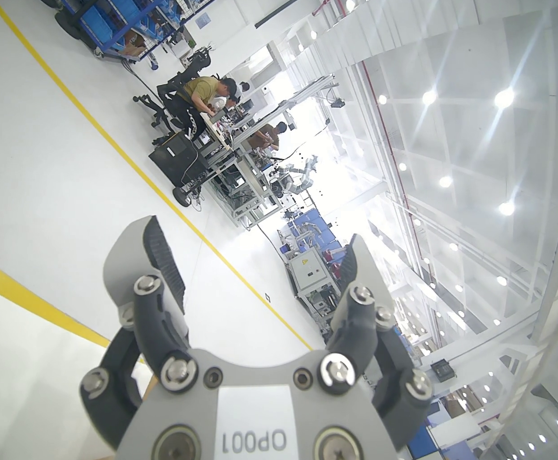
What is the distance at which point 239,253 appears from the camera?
313.3 centimetres

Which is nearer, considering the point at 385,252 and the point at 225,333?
the point at 225,333

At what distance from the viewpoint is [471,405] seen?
21.713 ft

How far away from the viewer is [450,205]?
6045mm

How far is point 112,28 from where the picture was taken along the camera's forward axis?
7.078 ft

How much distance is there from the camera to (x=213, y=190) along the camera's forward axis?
11.874 ft

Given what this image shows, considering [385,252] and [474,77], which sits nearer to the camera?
[474,77]

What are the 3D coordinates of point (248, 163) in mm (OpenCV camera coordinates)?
(-542, -1187, 3770)

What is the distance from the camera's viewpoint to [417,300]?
25.527 feet

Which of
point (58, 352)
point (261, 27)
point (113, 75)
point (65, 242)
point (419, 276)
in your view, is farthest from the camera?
point (419, 276)

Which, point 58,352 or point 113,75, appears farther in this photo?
point 113,75

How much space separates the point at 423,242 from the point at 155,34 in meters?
8.906

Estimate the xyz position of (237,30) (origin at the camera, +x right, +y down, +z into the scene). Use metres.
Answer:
(-1.137, -5.638, 5.658)

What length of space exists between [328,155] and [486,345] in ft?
25.121

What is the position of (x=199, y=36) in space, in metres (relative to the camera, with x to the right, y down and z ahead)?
(-2.158, -5.345, 5.432)

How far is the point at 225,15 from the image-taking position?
5401 millimetres

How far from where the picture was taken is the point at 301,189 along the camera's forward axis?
3.897m

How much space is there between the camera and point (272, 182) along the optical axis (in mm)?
4321

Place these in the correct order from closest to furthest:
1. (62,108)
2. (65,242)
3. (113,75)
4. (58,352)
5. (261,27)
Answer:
(58,352) → (65,242) → (62,108) → (113,75) → (261,27)

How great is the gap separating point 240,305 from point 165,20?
3.995 m

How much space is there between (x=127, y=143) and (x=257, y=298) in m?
2.335

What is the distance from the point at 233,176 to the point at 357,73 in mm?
4630

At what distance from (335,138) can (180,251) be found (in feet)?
24.257
